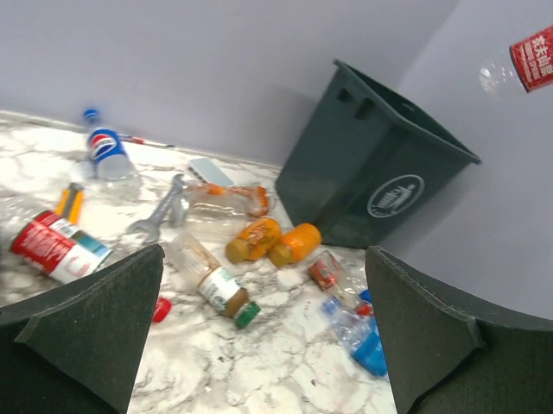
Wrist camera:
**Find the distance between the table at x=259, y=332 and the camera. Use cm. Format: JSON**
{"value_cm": 53.2}

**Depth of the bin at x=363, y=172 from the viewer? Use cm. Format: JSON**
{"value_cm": 65.6}

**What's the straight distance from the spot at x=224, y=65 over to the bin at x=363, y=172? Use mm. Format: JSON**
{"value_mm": 377}

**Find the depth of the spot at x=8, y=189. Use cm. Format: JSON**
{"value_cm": 48.3}

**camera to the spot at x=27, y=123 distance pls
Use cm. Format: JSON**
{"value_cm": 60.2}

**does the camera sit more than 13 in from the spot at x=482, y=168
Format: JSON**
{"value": true}

